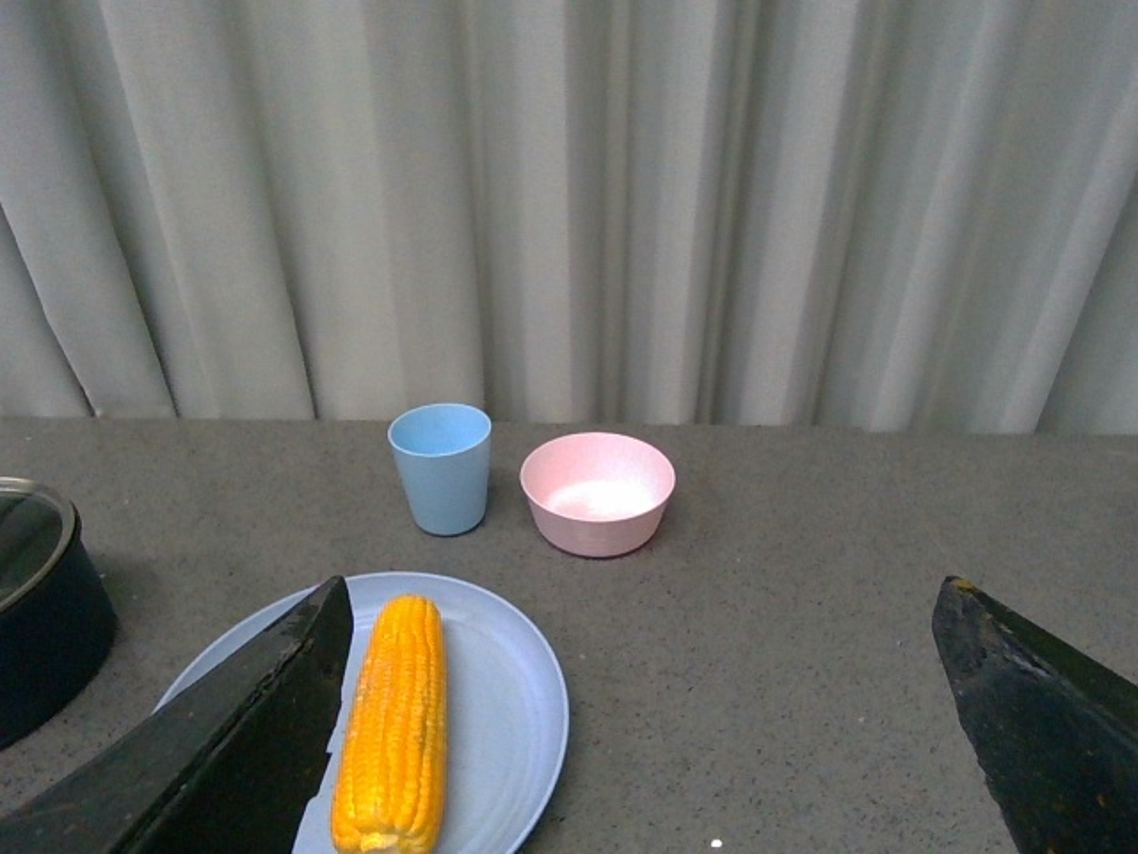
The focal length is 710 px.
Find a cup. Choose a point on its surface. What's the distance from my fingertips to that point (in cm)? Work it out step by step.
Where the fingertips would meet: pixel (625, 594), depth ≈ 10.0 cm
Cup: pixel (452, 507), depth ≈ 53.7 cm
Ahead = object depth - fingertip depth = 53.7 - 10.0 = 43.7 cm
Right of the fingertips ≈ -9.7 cm
Down from the fingertips ≈ 3.2 cm
Straight-line distance = sqrt(ahead^2 + right^2 + down^2) = sqrt(43.7^2 + (-9.7)^2 + 3.2^2) = 44.9 cm
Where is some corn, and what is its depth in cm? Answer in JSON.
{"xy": [388, 796], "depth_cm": 31.6}
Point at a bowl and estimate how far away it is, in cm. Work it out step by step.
Location: (598, 488)
Edge pixels: (527, 494), (669, 494)
Size in the image = 669 - 527 = 142 px
Physical size ≈ 11.1 cm
Depth = focal length * physical size / size in the image = 710 * 11.1 / 142 = 55.5 cm
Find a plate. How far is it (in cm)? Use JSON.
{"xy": [507, 694], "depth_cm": 41.2}
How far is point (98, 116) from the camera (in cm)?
58.4
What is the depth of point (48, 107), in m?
0.557
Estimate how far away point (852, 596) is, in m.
0.496
